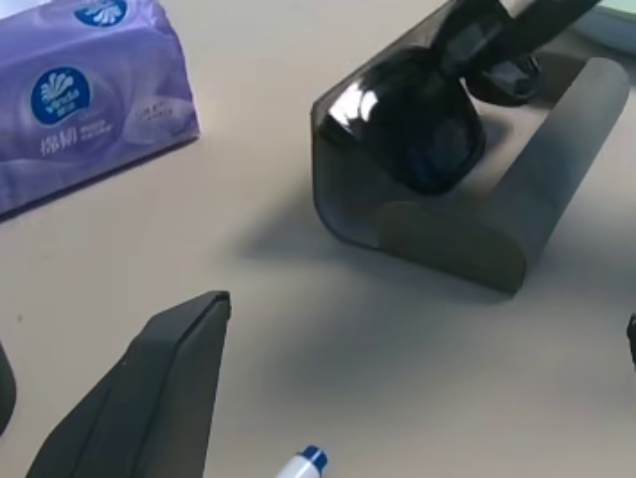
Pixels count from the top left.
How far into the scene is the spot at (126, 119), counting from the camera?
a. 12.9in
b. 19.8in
a.
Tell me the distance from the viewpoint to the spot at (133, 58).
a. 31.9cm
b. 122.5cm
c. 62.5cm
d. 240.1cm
a.
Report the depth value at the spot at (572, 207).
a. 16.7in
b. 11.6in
b.
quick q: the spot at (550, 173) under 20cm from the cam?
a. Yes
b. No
b.
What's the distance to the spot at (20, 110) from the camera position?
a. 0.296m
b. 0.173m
a.
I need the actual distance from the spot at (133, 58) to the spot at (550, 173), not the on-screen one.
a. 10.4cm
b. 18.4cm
b.
